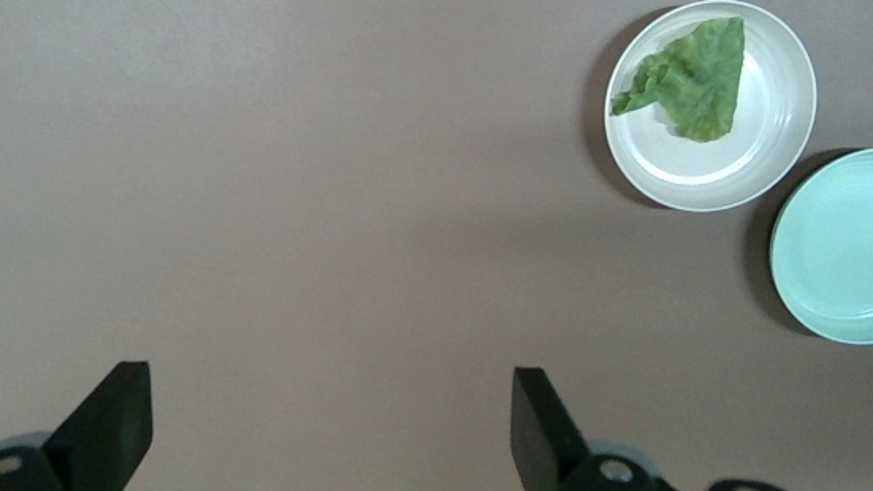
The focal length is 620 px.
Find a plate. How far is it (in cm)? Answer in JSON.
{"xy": [688, 175], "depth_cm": 59.4}
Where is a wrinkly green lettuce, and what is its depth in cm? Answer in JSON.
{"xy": [691, 78], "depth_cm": 56.7}
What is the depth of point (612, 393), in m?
0.641
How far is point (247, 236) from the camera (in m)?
0.615
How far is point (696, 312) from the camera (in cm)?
62.7
